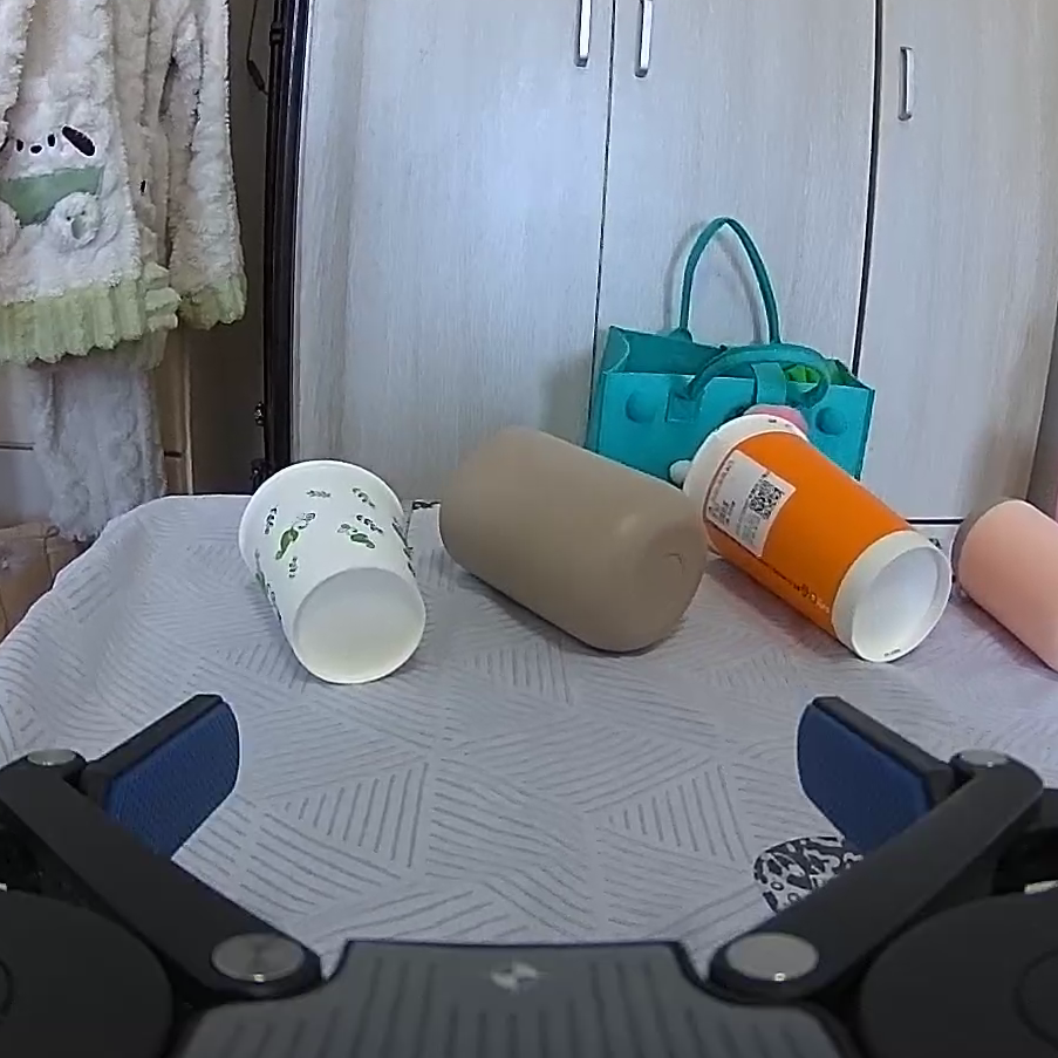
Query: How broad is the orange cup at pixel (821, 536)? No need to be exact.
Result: 7 cm
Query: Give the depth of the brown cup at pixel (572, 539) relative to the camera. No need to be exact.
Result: 34 cm
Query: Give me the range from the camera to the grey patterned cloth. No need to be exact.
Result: 28 cm
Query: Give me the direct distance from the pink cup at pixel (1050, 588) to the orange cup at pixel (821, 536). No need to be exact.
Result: 12 cm
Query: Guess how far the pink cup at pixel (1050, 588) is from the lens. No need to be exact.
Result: 35 cm
